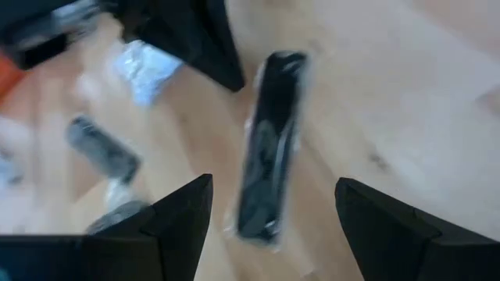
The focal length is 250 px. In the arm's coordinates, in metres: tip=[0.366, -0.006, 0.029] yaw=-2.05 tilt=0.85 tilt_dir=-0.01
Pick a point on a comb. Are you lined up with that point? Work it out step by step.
Comb: at (270, 140)
Going straight down, the gripper lands at: (303, 198)
Offset right in the image ≈ -0.018 m
Offset up in the image ≈ 0.038 m
Image right, in the arm's axes = (cos(yaw), sin(yaw)) = (cos(-2.05), sin(-2.05)) = (-0.461, -0.887)
Image up, in the arm's axes = (-sin(yaw), cos(yaw)) = (0.887, -0.461)
Move = offset right × image right + offset up × image up = -0.018 × (-0.461, -0.887) + 0.038 × (0.887, -0.461) = (0.042, -0.002) m
New position = tip + move = (0.366, -0.006) + (0.042, -0.002) = (0.408, -0.008) m
Distance to move = √(0.042² + (-0.002)²) = 0.042 m
Lined up (within 0.02 m)? 0.042 ≥ 0.02, so no
